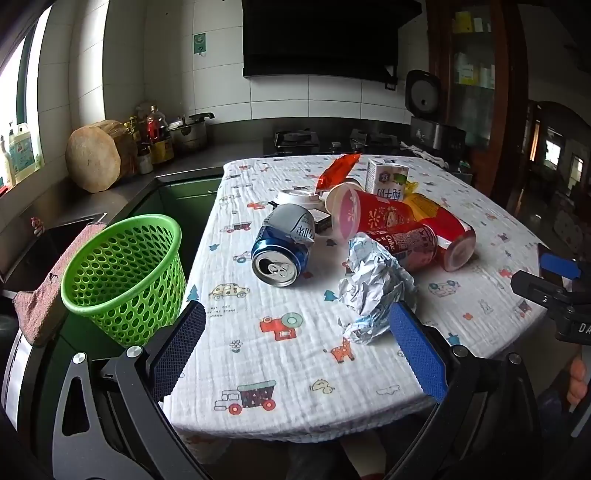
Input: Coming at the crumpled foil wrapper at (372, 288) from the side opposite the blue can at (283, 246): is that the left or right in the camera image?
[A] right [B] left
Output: [A] right
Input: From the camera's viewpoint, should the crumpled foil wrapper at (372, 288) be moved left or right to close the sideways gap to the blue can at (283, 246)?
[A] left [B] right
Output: [A] left
